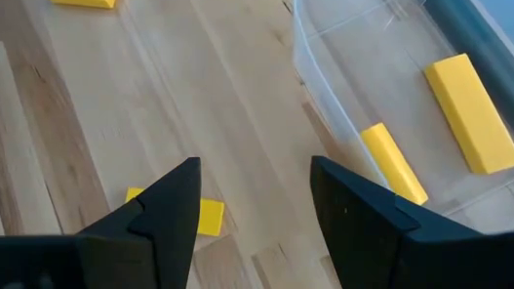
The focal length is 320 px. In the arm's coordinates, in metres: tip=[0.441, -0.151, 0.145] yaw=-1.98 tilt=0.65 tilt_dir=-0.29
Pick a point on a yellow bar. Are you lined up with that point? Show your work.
Yellow bar: at (491, 152)
Where the gripper would land, going straight down: (259, 190)
Gap right in the image ≈ 0.170 m
Gap up in the image ≈ 0.025 m
Image right, in the arm's axes = (cos(yaw), sin(yaw)) = (cos(-1.98), sin(-1.98)) = (-0.398, -0.917)
Image up, in the arm's axes = (-sin(yaw), cos(yaw)) = (0.917, -0.398)
Move = gap right * image right + gap up * image up = 0.170 * (-0.398, -0.917) + 0.025 * (0.917, -0.398) = (-0.045, -0.166) m
Goal = tip + move = (0.441, -0.151) + (-0.045, -0.166) = (0.396, -0.317) m
Distance to move = sqrt((-0.045)^2 + (-0.166)^2) = 0.172 m
Lined up (within 0.02 m)? 0.172 >= 0.02, so no
